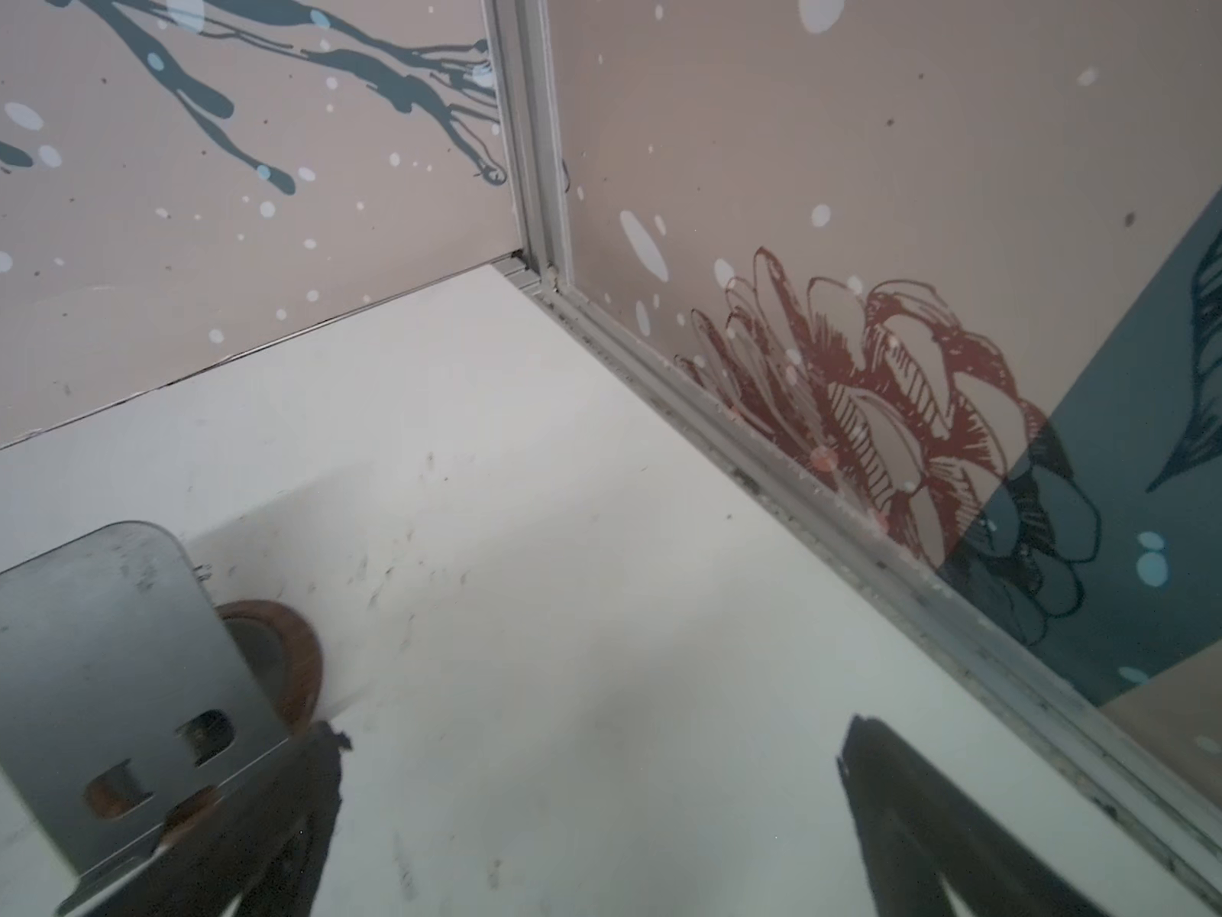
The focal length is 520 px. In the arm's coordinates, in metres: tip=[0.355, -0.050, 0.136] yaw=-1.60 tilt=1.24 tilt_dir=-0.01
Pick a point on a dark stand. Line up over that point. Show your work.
Dark stand: pixel (97, 666)
Spot straight below the gripper: (610, 864)
Offset right in the picture ≈ -0.169 m
Offset up in the picture ≈ 0.044 m
Picture right, in the arm's axes = (cos(yaw), sin(yaw)) = (cos(-1.60), sin(-1.60)) = (-0.029, -1.000)
Picture up, in the arm's axes = (-sin(yaw), cos(yaw)) = (1.000, -0.029)
Move = offset right · picture right + offset up · picture up = -0.169 · (-0.029, -1.000) + 0.044 · (1.000, -0.029) = (0.049, 0.168) m
Target = tip + move = (0.355, -0.050) + (0.049, 0.168) = (0.404, 0.118) m
Distance to move = √(0.049² + 0.168²) = 0.175 m
Lined up before the move (within 0.02 m)? 0.175 ≥ 0.02, so no
